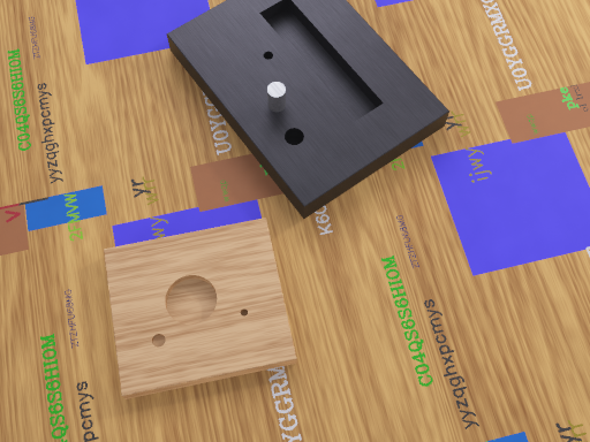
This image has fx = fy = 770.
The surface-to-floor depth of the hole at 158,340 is 0.3 centimetres.
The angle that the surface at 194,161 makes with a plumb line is 90 deg.
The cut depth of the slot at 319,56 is 1.3 centimetres.
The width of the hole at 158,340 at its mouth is 0.8 centimetres.
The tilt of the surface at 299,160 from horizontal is 0 deg.
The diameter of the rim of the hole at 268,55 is 0.7 centimetres.
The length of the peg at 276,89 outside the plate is 1.8 centimetres.
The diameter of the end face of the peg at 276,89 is 1.2 centimetres.
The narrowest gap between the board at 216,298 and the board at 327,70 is 2.1 centimetres.
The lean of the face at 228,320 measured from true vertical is 90 deg.
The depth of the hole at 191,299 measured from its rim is 0.7 centimetres.
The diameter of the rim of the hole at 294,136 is 1.3 centimetres.
